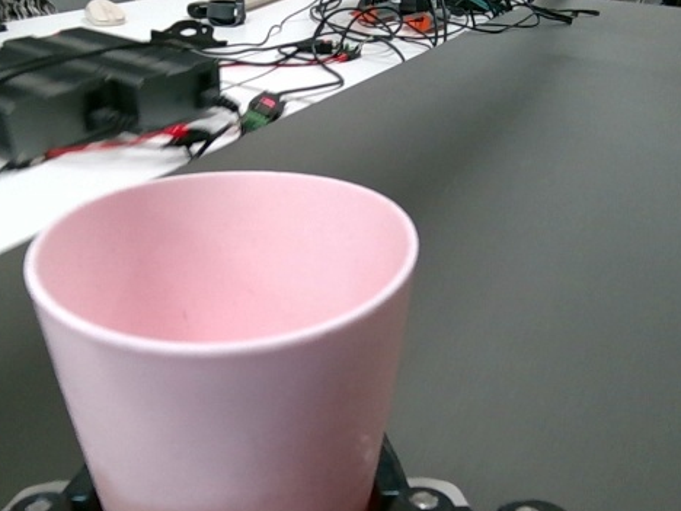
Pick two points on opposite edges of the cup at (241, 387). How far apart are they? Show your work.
True span ~ 5.4 cm
Endpoints: (61, 387), (392, 387)
Span in the image = 392 - 61 = 331 px
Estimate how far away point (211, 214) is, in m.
0.13
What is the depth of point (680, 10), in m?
1.30
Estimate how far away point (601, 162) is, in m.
0.54
